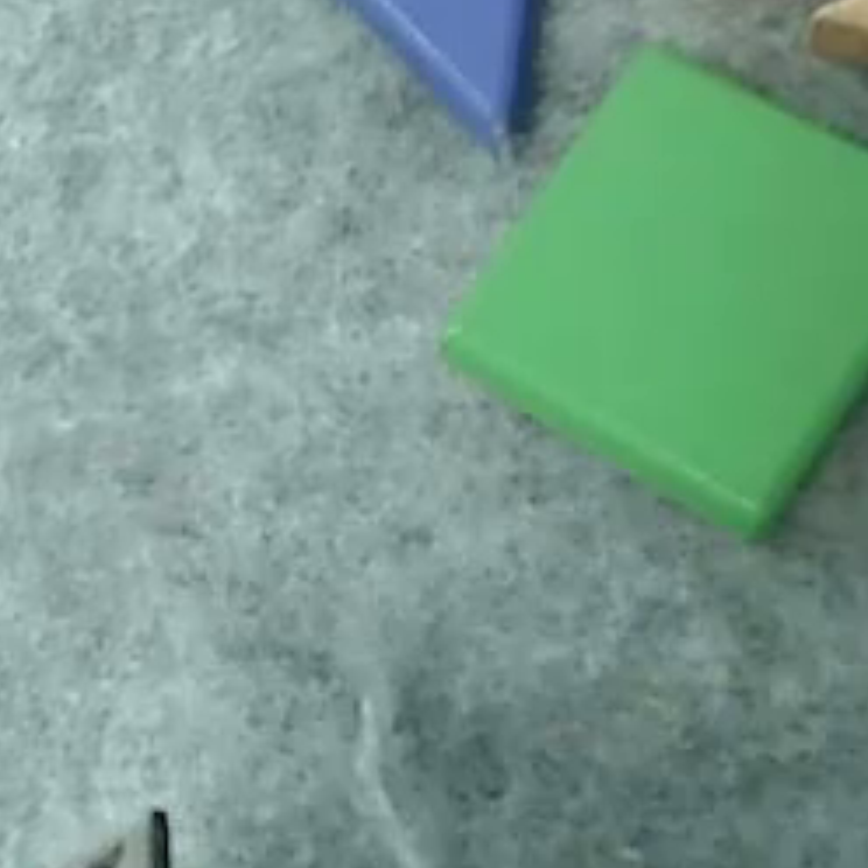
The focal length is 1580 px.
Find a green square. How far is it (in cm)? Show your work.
Pixel: (691, 306)
Endpoints: (596, 446), (810, 126)
Size in the image = √((810 − 596)² + (446 − 126)²) = 385 px
Real size ≈ 3.5 cm
Distance from the camera = focal length × real size / size in the image = 1580 × 3.5 / 385 = 14.4 cm
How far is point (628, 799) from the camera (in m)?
0.146
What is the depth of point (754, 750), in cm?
14.4
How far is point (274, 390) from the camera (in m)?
0.162
